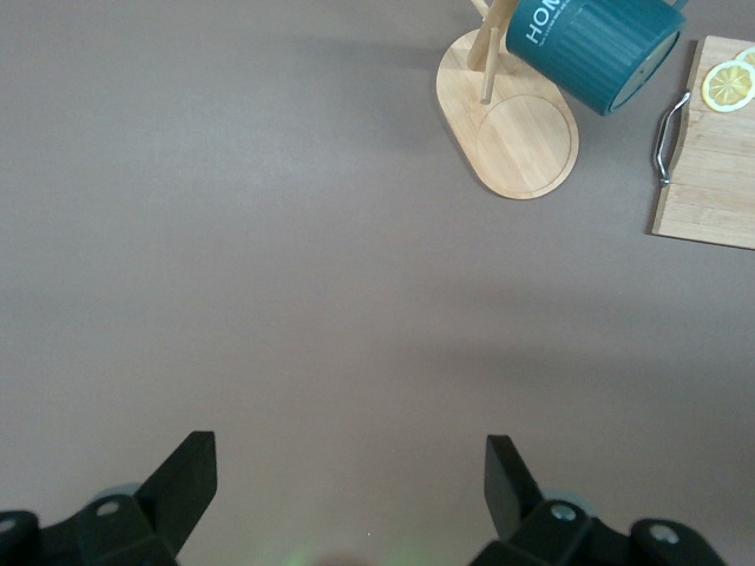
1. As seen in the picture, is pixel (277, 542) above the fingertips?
No.
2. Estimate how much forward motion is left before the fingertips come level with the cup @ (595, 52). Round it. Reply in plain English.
The axial distance from the jaws to the cup @ (595, 52) is 17 cm.
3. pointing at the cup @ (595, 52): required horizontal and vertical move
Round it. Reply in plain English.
In the plane perpendicular to the gripper's axis, the tool must move to align with the cup @ (595, 52) by 16 cm right and 21 cm up.
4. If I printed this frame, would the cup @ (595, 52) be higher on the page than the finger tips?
Yes.
